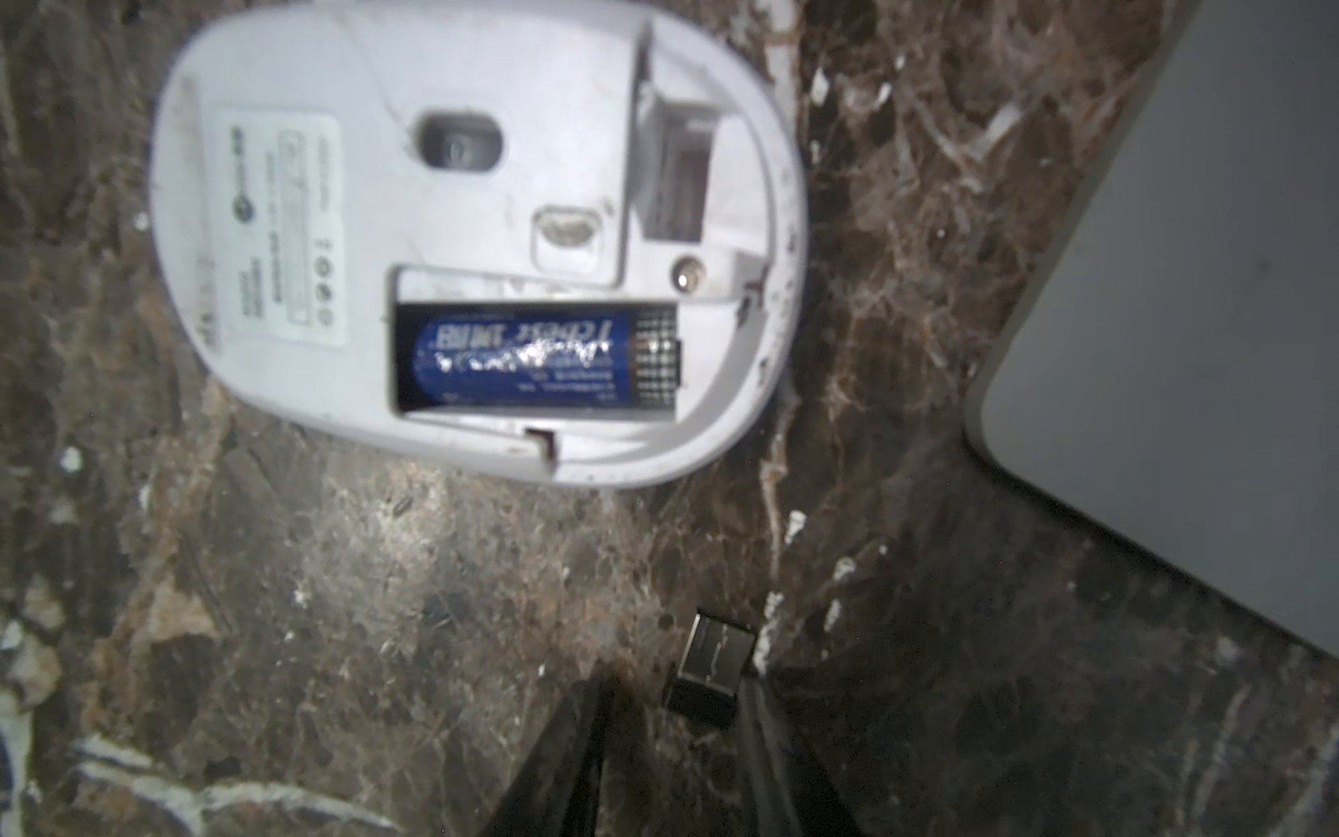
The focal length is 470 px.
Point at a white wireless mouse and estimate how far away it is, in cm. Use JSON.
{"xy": [481, 224], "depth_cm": 6.0}
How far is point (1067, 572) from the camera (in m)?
0.09
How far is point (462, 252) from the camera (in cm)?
6.1
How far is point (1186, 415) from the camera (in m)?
0.08
